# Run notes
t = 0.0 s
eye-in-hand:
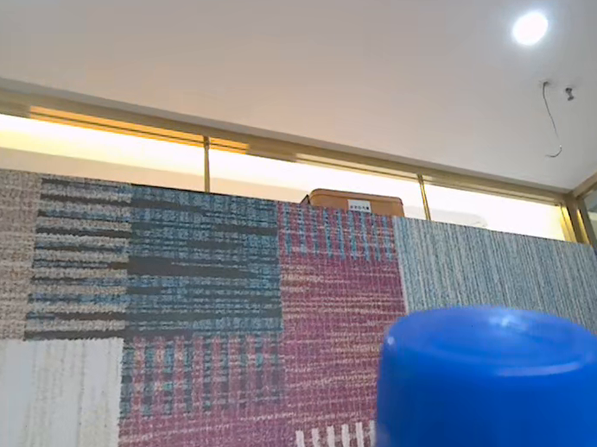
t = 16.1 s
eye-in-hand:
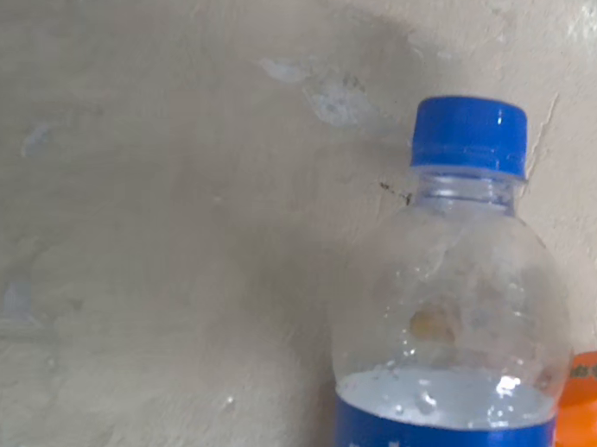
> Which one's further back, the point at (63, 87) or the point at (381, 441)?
I think the point at (63, 87).
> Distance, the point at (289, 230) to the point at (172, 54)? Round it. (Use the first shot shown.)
It comes to 1.54 m.
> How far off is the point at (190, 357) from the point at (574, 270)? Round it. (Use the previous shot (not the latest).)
Close to 0.55 m.
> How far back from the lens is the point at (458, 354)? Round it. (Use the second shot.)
About 0.13 m from the camera.
